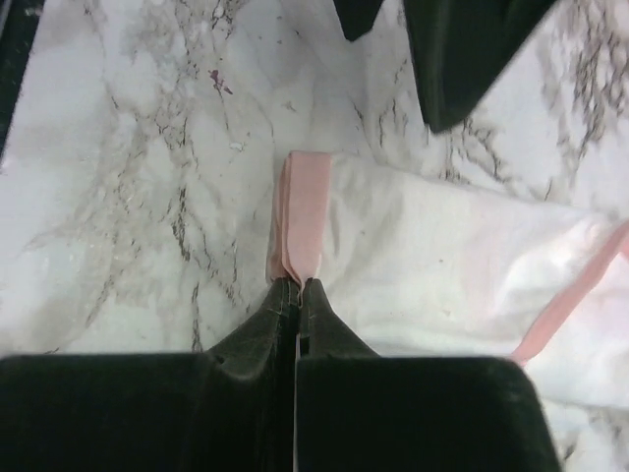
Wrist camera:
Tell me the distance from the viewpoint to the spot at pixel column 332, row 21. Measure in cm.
20.3 cm
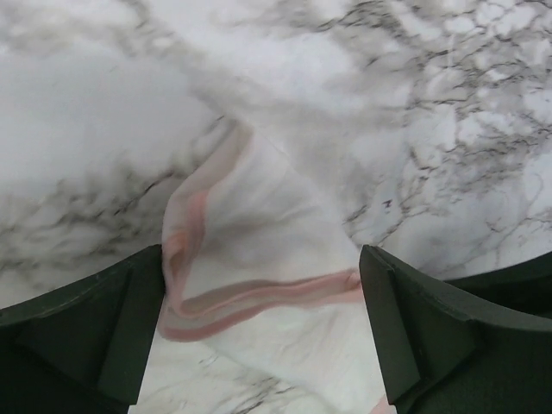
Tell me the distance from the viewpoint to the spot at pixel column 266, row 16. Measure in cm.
14.3 cm
